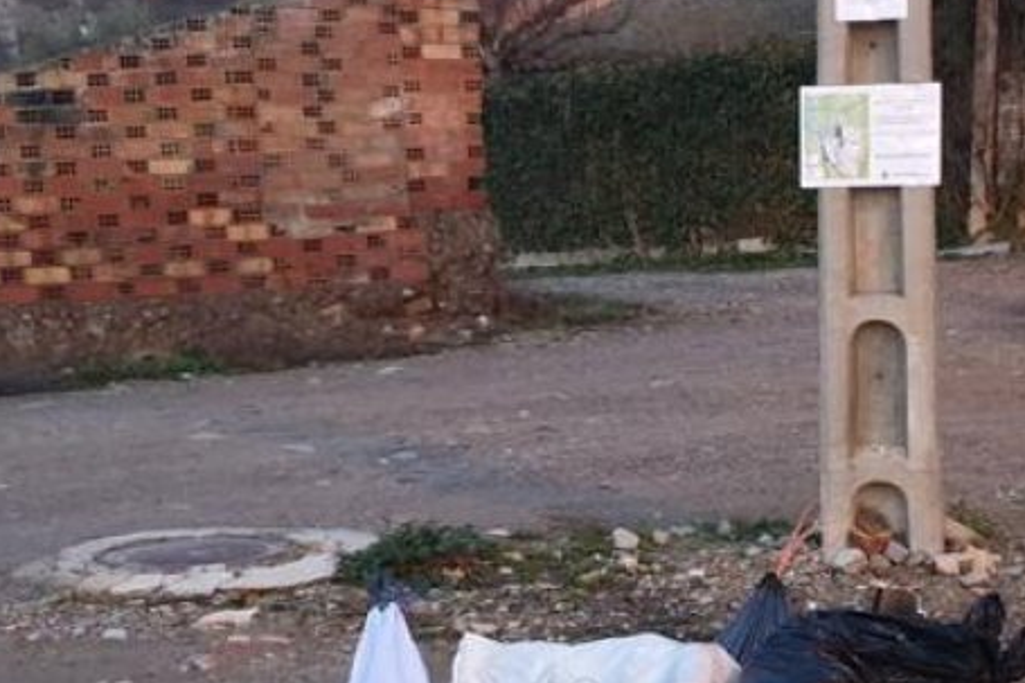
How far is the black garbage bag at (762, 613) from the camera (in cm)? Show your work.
Edge pixels: (787, 586), (726, 653)
Actual size ≈ 21.4 cm
Apparent size = √((787 - 726)² + (653 - 586)²) = 91 px
Focal length ≈ 1850 px
Depth = focal length · actual size / apparent size = 1850 · 21.4 / 91 = 435.1 cm
